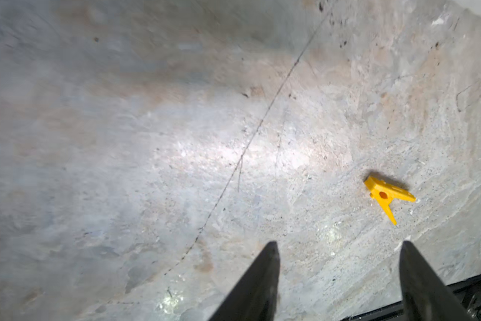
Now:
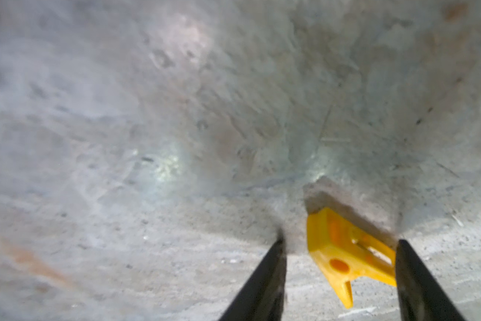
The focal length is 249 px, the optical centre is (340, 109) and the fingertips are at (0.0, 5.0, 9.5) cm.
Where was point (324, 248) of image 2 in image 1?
[374, 187]
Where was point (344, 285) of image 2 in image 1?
[388, 207]
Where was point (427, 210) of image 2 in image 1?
[407, 162]
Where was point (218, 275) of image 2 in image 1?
[334, 235]
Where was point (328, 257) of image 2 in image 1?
[377, 192]
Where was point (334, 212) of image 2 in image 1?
[373, 176]
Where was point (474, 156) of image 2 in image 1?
[412, 132]
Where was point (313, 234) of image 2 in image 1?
[369, 186]
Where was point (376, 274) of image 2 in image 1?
[399, 196]
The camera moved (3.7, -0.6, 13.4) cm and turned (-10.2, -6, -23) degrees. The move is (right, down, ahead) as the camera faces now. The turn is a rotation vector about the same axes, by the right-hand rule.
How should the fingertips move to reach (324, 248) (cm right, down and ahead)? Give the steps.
In image 1: (374, 187)
Lens distortion: small
Corrected for the turn = (374, 187) rotated by (10.2, 6, 23) degrees = (374, 154)
Shift in y = 154 - 248 = -94 px
Pixels from centre = 154 - 109 = 45 px
Depth = (focal length · move down - pixels from centre · move ahead) / shift = (249 · (-0.6) - 45 · 13.4) / (-94) = (-149.4 - 603) / (-94) = -752.4 / (-94) = 8.0 cm
Right of the camera ≈ -0.5 cm
Down from the camera ≈ 4.2 cm
From the fingertips = (right, down, depth) - fingertips = (-0.5, 4.2, 8.0) - (0.0, 5.0, 9.5) = (-0.5, -0.8, -1.5) cm
If I closed now, would that point be between the fingertips? maybe
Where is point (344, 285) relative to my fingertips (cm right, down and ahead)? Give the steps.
In image 1: (388, 207)
Lens distortion: small
Corrected for the turn = (388, 207) rotated by (10.2, 6, 23) degrees = (379, 176)
Shift in y = 176 - 285 = -109 px
Pixels from centre = 176 - 109 = 67 px
Depth = (focal length · move down - pixels from centre · move ahead) / shift = (249 · (-0.6) - 67 · 13.4) / (-109) = (-149.4 - 897.8) / (-109) = -1047.2 / (-109) = 9.6 cm
Right of the camera ≈ 0.2 cm
Down from the camera ≈ 6.4 cm
From the fingertips = (right, down, depth) - fingertips = (0.2, 6.4, 9.6) - (0.0, 5.0, 9.5) = (0.2, 1.4, 0.1) cm
If I closed now, would that point be between the fingertips? maybe
